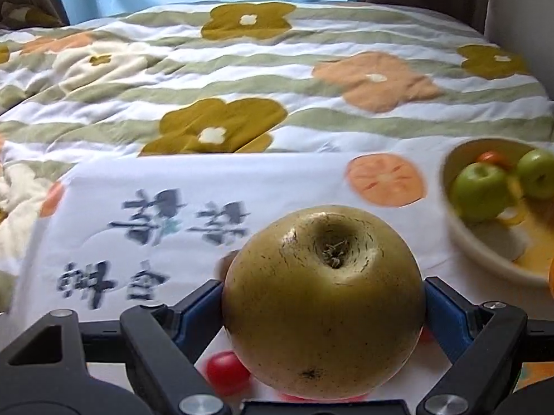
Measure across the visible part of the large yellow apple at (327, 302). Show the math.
Actual size ≈ 6.2 cm
Opposite edges: (229, 336), (419, 272)
Size in pixels = √((419 − 229)² + (336 − 272)²) = 200 px
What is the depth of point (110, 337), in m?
0.085
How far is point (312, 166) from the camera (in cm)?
42.9
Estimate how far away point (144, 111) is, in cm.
81.5
